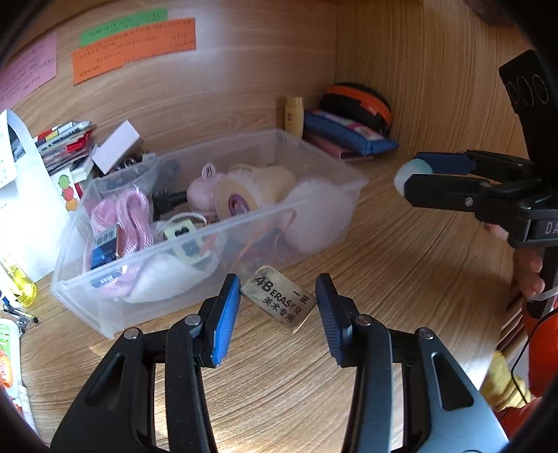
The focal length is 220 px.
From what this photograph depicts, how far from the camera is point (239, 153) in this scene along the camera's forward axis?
0.263 m

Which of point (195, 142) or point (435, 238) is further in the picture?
point (195, 142)

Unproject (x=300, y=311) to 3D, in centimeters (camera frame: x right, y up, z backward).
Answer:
(1.2, -4.7, -10.9)

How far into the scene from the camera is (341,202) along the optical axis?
6.67 inches

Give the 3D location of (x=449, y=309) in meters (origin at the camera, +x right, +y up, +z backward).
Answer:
(0.163, -0.080, -0.145)

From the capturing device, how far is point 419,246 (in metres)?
0.209

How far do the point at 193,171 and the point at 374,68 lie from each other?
0.401m

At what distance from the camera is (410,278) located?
0.580 feet

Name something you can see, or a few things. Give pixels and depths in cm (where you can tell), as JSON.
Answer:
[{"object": "clear plastic bin", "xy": [195, 240]}, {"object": "yellow bottle", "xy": [295, 117], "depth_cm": 37.5}]

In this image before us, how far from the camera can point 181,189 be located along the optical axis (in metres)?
0.254

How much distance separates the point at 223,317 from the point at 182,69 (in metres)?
0.361

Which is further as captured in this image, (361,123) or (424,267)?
(361,123)

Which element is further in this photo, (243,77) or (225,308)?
(243,77)

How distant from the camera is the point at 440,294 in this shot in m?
0.159

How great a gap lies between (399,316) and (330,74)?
500 millimetres

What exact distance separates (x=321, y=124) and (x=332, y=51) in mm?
218

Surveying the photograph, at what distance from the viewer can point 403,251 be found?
0.204m

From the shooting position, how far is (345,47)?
340 millimetres
